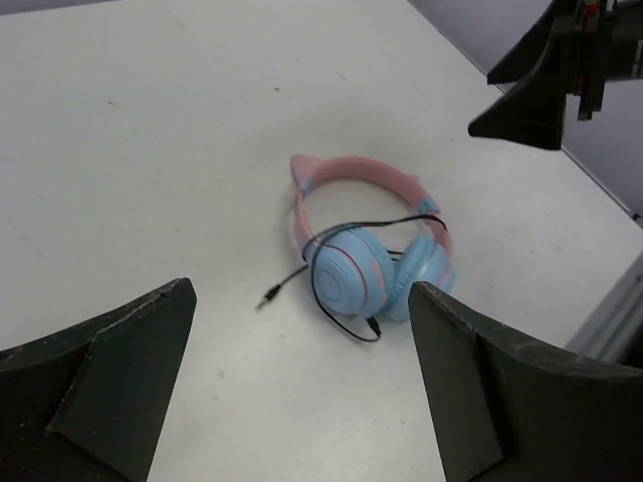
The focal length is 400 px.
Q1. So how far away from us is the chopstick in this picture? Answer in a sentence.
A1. The camera can't see the chopstick from here.

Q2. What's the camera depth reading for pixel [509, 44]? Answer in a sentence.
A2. Looking through the camera, pixel [509, 44] is about 0.709 m away.

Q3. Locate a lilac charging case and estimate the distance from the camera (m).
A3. I can't find the lilac charging case in this picture.

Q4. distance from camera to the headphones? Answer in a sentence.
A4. The z-distance from the camera to the headphones is 0.351 m.

